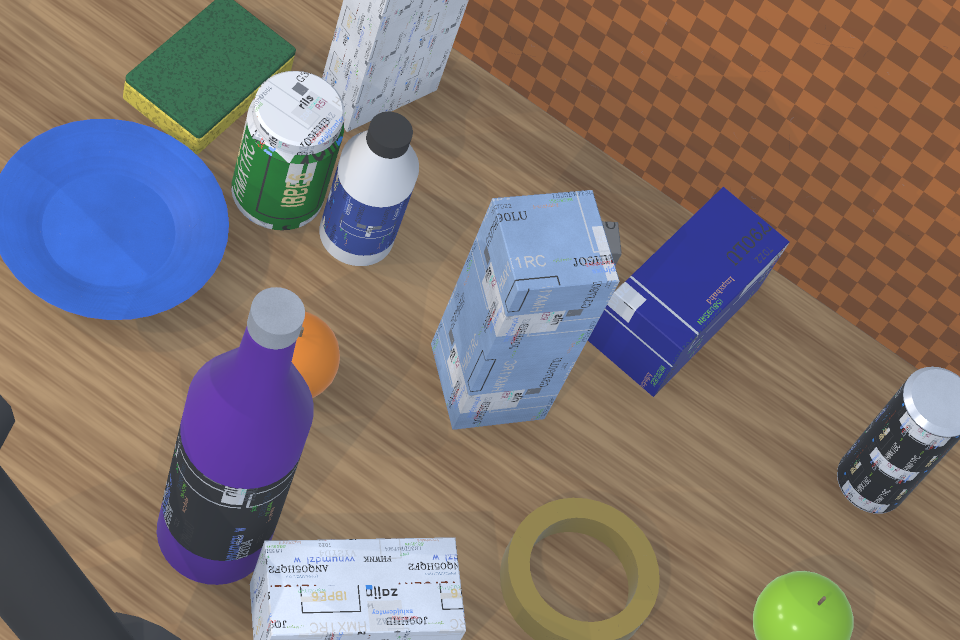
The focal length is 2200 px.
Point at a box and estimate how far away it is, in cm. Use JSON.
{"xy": [358, 590], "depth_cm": 139.2}
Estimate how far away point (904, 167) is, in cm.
199.9
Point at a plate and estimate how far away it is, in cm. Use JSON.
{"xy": [111, 219], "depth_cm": 156.4}
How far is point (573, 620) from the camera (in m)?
1.469
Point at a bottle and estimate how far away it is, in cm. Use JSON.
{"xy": [370, 191], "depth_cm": 151.3}
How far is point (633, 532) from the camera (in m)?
1.511
